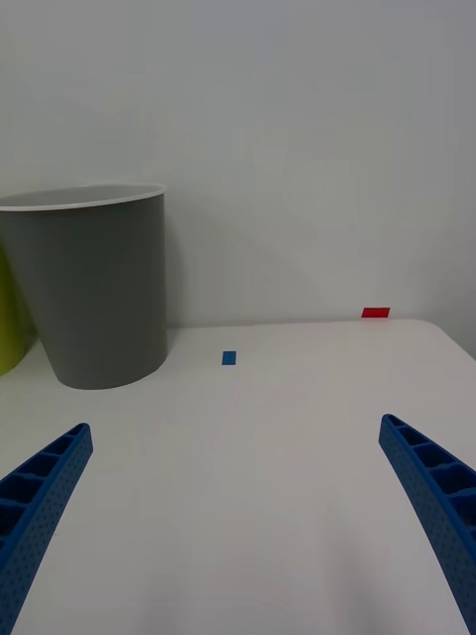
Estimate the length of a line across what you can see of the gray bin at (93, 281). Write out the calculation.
Physical size: about 28.0 cm
Edges: (81, 188), (85, 388)
Size in the image = sqrt((85 - 81)^2 + (388 - 188)^2) = 200 px
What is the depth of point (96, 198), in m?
0.549
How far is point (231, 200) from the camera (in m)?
0.566
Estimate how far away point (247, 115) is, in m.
0.516
